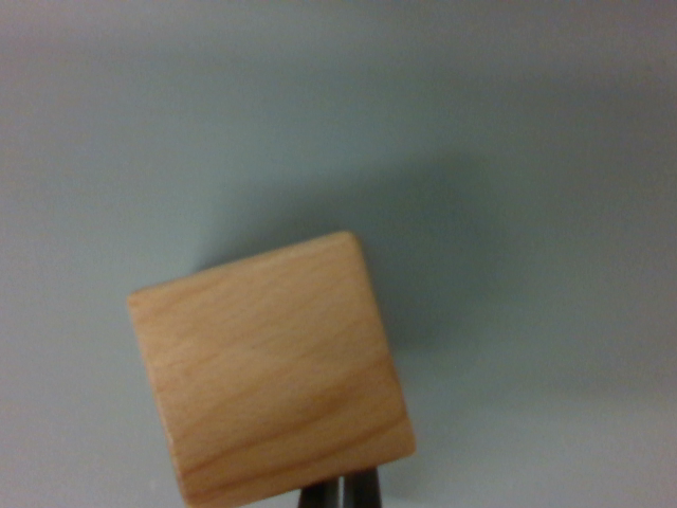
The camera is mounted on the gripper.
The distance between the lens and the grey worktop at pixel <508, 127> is 6 inches.
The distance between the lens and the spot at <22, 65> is 6 inches.
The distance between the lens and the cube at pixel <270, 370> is 5 inches.
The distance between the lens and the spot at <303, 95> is 6 inches.
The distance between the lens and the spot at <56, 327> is 6 inches.
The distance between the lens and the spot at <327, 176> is 6 inches.
